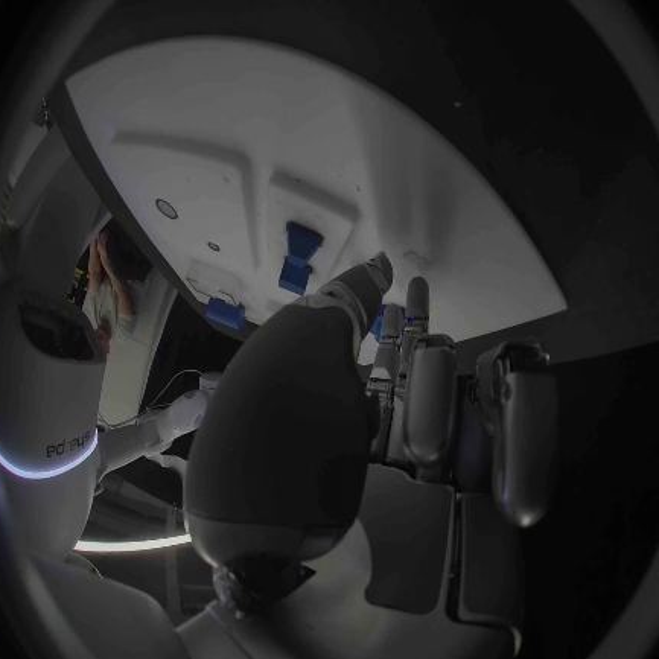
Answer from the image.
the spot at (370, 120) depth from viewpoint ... 2.7 inches
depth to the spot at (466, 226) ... 3.7 inches
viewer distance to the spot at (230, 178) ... 4.1 inches
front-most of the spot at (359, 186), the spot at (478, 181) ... The spot at (478, 181)
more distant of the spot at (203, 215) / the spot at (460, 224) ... The spot at (203, 215)
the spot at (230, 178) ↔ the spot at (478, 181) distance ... 5.1 inches
